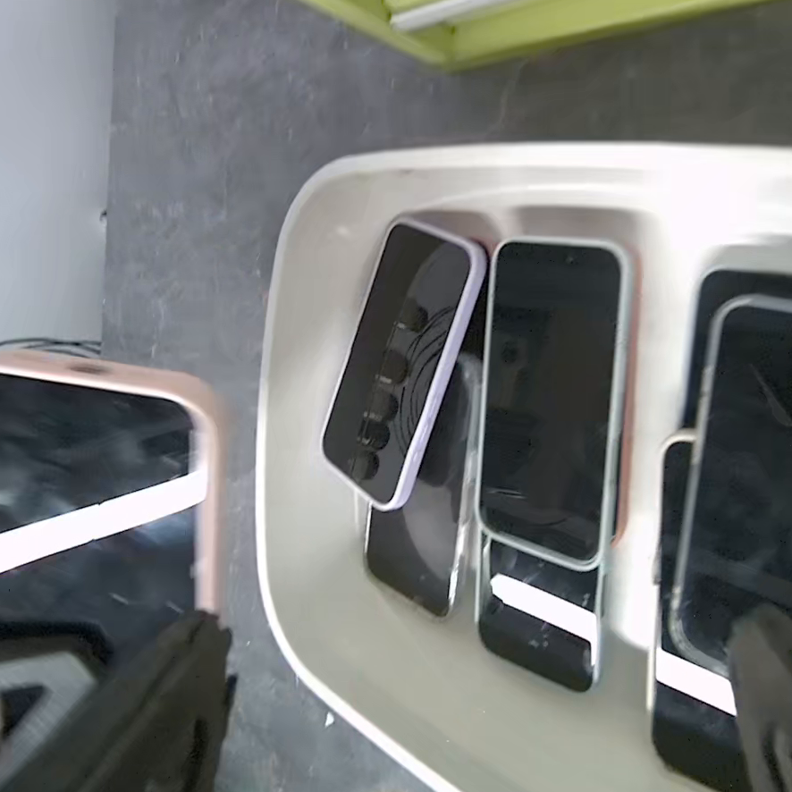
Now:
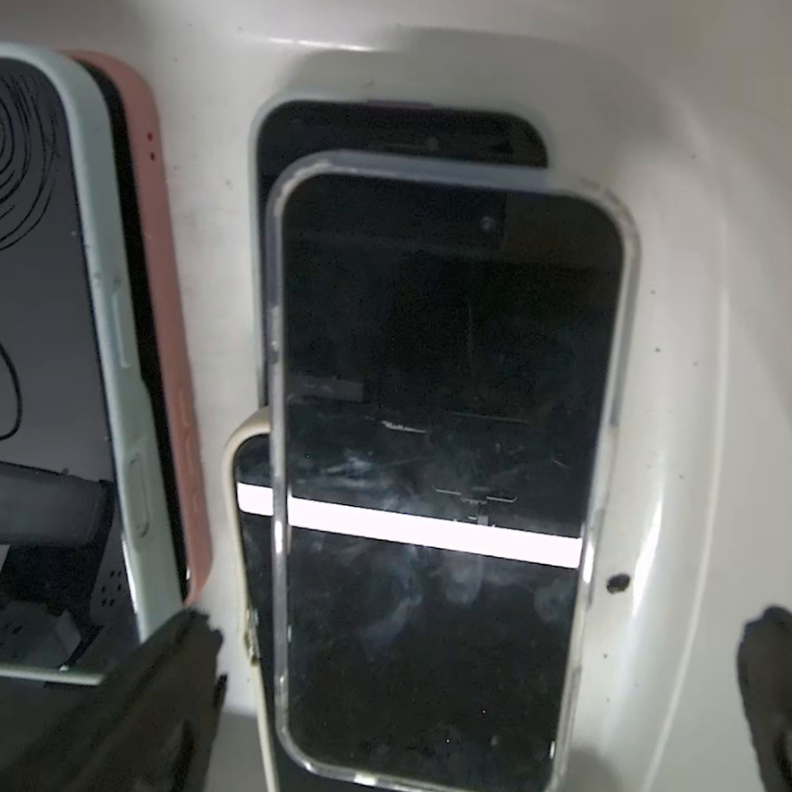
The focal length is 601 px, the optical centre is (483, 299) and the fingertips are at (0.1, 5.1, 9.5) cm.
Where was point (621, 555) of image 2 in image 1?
out of view
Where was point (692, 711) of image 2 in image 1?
out of view
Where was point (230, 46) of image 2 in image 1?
[685, 242]
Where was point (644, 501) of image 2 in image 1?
out of view
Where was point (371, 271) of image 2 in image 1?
[765, 356]
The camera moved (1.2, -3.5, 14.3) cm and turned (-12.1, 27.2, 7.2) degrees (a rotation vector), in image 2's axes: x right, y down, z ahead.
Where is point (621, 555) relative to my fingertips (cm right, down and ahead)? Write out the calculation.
Match in image 1: out of view, so can't triangulate
Depth ≈ 17.2 cm
Right of the camera ≈ 3.9 cm
Down from the camera ≈ 6.8 cm
From the fingertips = (right, down, depth) - fingertips = (3.9, 6.8, 17.2) - (0.1, 5.1, 9.5) = (3.8, 1.7, 7.7) cm
Between the fingers? no
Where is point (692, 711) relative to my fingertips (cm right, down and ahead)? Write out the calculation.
Match in image 1: out of view, so can't triangulate
Depth ≈ 16.6 cm
Right of the camera ≈ 5.8 cm
Down from the camera ≈ 10.6 cm
From the fingertips = (right, down, depth) - fingertips = (5.8, 10.6, 16.6) - (0.1, 5.1, 9.5) = (5.7, 5.5, 7.1) cm
Between the fingers? no
